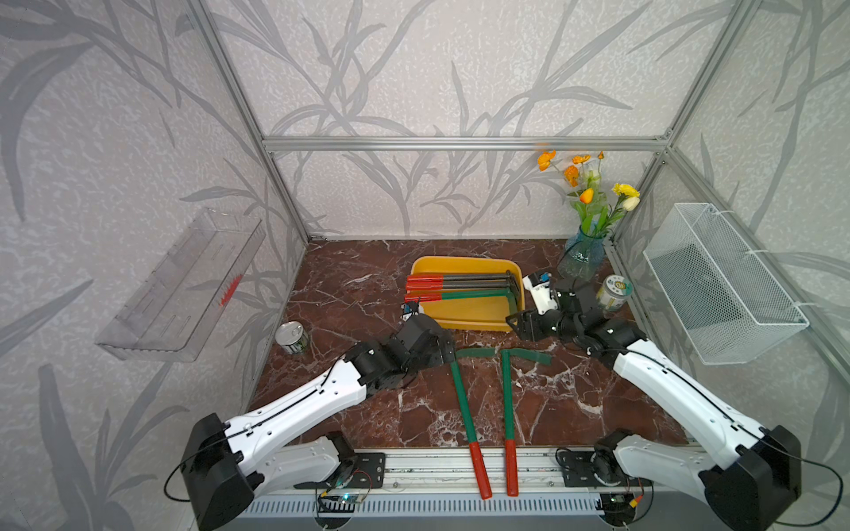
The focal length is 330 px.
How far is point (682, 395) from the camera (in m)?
0.46
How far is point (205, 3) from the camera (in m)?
0.72
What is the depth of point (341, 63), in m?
0.82
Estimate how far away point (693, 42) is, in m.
0.79
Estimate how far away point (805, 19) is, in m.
0.62
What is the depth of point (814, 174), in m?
0.61
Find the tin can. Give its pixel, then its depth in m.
(291, 335), 0.919 m
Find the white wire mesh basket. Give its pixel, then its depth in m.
(739, 318), 0.614 m
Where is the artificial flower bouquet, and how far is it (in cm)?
(596, 213), 96.6 cm
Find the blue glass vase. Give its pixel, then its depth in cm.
(582, 256), 101.9 cm
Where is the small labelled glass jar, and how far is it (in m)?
(612, 293), 0.976 m
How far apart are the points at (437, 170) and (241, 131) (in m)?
0.56
